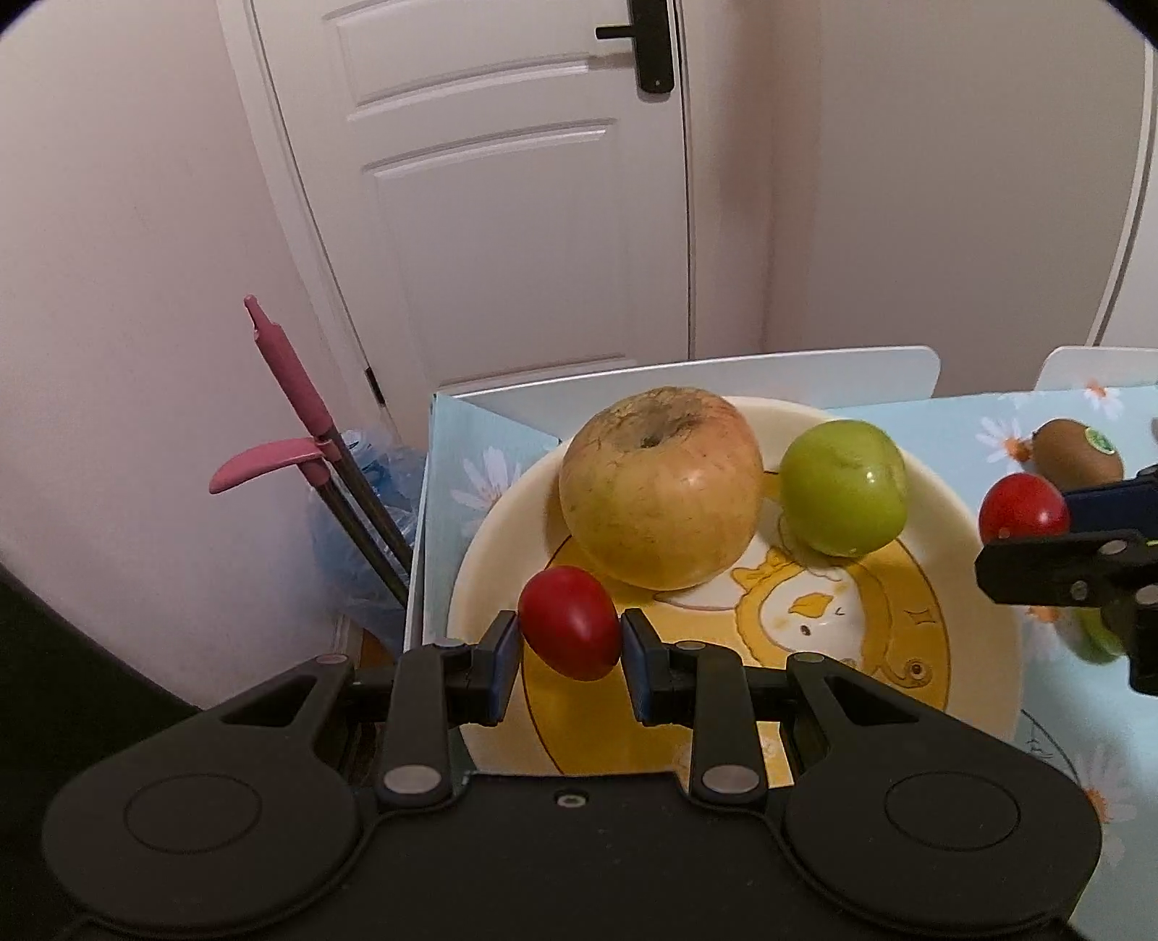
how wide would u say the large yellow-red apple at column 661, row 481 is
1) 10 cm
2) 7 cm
2) 7 cm
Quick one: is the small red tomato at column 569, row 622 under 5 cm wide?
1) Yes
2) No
1) Yes
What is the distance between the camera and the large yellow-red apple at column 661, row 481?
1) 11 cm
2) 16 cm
2) 16 cm
